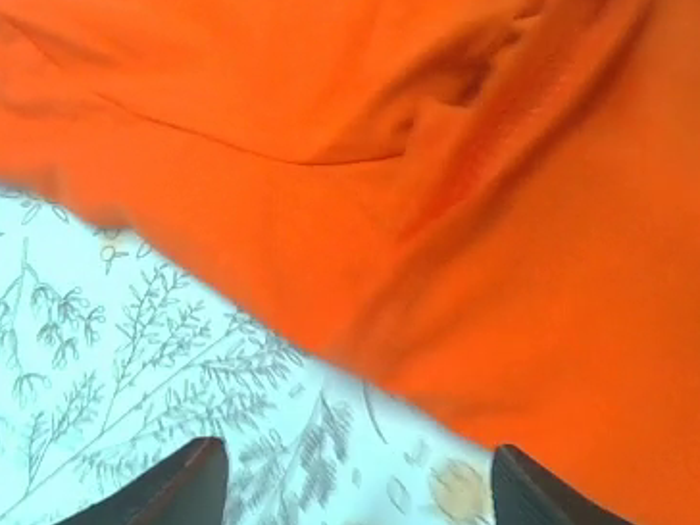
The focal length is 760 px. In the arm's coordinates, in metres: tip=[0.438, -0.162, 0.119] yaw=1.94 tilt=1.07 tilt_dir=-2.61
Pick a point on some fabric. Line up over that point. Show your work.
Fabric: pixel (616, 177)
Going straight down, the gripper lands at: (443, 471)
Offset right in the picture ≈ 0.057 m
Offset up in the picture ≈ 0.087 m
Picture right, in the arm's axes = (cos(yaw), sin(yaw)) = (cos(1.94), sin(1.94)) = (-0.361, 0.933)
Picture up, in the arm's axes = (-sin(yaw), cos(yaw)) = (-0.933, -0.361)
Move = offset right * picture right + offset up * picture up = 0.057 * (-0.361, 0.933) + 0.087 * (-0.933, -0.361) = (-0.102, 0.022) m
Target = tip + move = (0.438, -0.162) + (-0.102, 0.022) = (0.336, -0.140) m
Length of the move = sqrt((-0.102)^2 + 0.022^2) = 0.104 m
Lined up before moving (within 0.02 m)? 0.104 >= 0.02, so no
